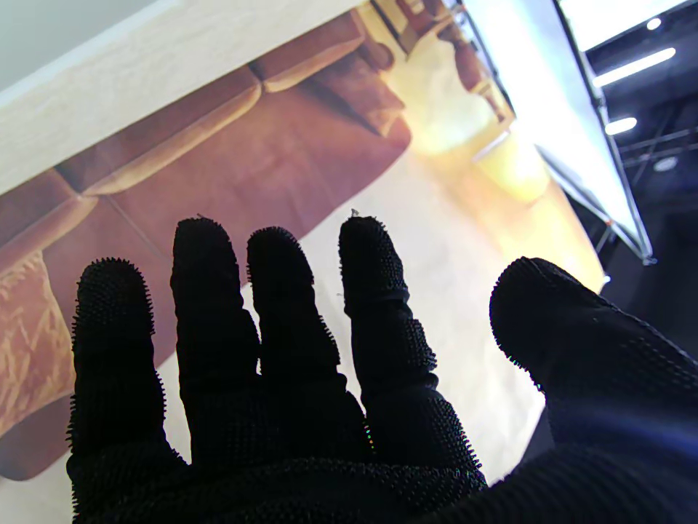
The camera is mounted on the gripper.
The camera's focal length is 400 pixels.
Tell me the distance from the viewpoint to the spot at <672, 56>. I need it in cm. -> About 293.5 centimetres from the camera.
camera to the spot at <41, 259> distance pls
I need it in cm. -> About 62.5 centimetres.
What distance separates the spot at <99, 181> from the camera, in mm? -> 667 millimetres, roughly.
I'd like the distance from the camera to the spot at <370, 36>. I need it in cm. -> Roughly 94.3 centimetres from the viewpoint.
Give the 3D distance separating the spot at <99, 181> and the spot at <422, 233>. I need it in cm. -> About 68.1 centimetres, straight-line.
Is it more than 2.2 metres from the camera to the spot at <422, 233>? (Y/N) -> N
